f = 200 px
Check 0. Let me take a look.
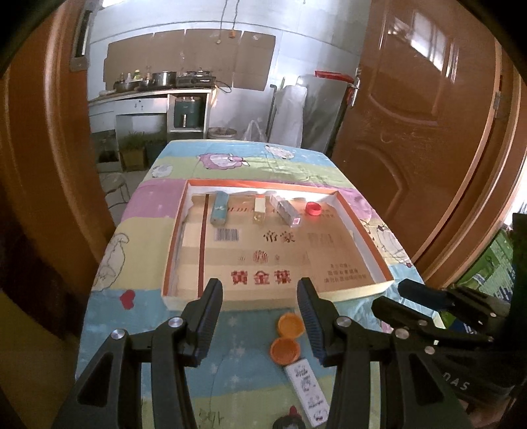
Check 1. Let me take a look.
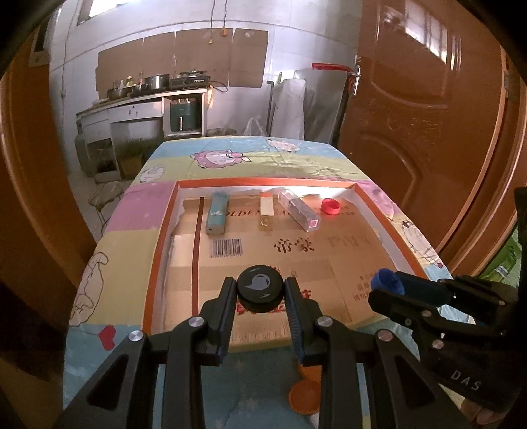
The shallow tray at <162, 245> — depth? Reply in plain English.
0.193 m or so.
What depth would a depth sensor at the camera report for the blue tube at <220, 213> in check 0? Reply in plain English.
About 0.303 m from the camera.
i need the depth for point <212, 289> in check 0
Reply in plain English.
I'd say 0.103 m.
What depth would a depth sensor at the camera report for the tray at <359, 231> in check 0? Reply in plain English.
Approximately 0.325 m.
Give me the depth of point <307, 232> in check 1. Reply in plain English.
It's about 0.254 m away.
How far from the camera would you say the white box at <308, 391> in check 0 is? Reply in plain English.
Its depth is about 0.146 m.
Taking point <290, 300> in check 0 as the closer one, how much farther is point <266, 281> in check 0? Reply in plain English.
Depth difference is 0.038 m.
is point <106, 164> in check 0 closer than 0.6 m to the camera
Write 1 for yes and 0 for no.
0
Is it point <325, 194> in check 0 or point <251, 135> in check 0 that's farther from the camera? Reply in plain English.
My answer is point <251, 135> in check 0.
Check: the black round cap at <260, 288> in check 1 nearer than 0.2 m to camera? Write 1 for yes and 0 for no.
1
